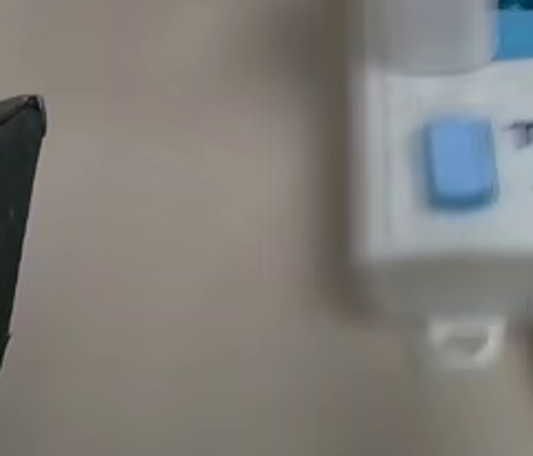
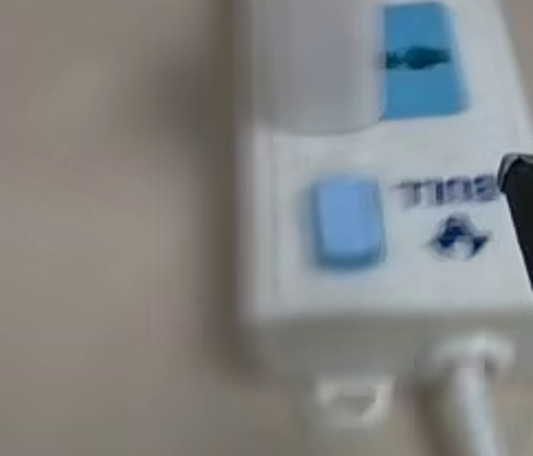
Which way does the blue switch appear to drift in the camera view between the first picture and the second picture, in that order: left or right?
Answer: left
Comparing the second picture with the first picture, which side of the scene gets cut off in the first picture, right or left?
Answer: right
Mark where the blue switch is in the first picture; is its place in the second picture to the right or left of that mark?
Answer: left
